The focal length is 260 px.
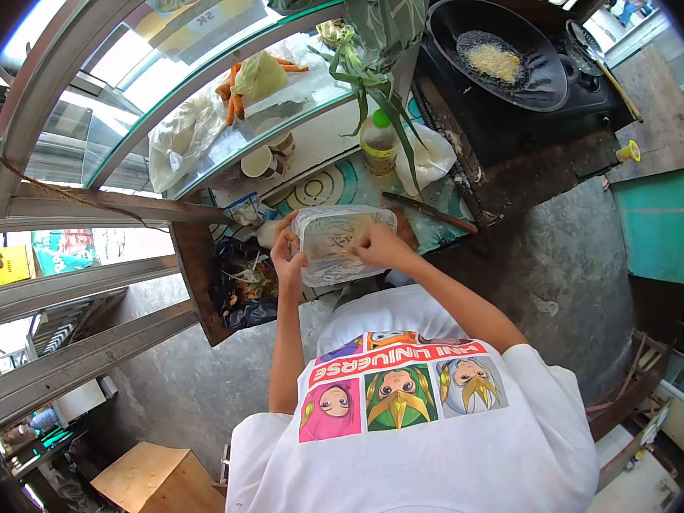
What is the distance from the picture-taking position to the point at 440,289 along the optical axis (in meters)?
0.356

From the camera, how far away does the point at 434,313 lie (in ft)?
1.414

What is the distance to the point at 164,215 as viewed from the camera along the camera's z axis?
0.379 m

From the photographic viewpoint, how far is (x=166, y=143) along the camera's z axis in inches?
15.01

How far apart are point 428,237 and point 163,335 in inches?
23.74

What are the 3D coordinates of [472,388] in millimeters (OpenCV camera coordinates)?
(121, 123, 200)

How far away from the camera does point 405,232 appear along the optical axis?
59.3cm

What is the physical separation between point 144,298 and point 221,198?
157.0 cm

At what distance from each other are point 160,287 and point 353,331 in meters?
1.721

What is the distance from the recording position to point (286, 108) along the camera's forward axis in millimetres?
594

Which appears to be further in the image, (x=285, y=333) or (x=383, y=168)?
(x=383, y=168)

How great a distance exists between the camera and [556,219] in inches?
48.08

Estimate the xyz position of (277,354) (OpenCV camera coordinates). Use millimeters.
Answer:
(-110, 165, 413)

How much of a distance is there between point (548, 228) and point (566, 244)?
0.655ft

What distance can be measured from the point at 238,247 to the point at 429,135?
490 millimetres

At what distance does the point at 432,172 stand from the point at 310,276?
32.4cm

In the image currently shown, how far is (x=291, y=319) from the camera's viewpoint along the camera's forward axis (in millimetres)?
440

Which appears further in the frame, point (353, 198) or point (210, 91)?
point (353, 198)

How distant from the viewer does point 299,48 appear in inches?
15.50

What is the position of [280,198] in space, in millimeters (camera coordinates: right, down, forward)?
(-153, -143, 626)
